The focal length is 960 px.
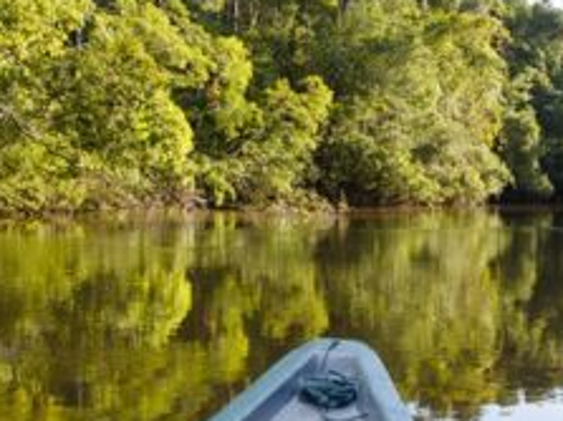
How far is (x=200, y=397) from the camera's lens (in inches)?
211

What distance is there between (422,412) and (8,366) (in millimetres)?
2694

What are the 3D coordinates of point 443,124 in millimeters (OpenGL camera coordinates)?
(5393, 2852, -31603)

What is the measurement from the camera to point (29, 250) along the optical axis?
1430cm

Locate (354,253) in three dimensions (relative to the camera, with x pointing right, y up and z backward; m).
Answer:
(1.17, -0.68, -15.06)

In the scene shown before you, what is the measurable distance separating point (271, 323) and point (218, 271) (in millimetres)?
4147

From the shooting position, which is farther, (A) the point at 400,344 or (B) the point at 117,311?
(B) the point at 117,311

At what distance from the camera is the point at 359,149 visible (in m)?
30.0

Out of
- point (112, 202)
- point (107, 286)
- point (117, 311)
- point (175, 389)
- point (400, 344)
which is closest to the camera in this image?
point (175, 389)

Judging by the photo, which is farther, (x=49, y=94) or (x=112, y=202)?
(x=112, y=202)

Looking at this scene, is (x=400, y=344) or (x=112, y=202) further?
(x=112, y=202)

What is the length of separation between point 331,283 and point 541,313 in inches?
105

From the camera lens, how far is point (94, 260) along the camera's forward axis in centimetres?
1312

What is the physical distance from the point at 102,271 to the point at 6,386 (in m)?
6.16

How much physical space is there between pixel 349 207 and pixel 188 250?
17.5 metres

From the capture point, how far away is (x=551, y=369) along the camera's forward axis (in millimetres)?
6374

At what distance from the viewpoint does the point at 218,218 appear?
25222 mm

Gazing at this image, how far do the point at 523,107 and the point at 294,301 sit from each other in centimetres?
3090

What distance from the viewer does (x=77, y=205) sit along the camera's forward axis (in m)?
23.6

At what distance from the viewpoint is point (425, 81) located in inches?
1182

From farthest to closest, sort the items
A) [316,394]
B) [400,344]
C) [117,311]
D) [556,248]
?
[556,248]
[117,311]
[400,344]
[316,394]

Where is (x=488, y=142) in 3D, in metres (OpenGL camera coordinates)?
(7.79, 2.56, -35.52)

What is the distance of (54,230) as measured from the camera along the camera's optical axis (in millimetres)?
19086
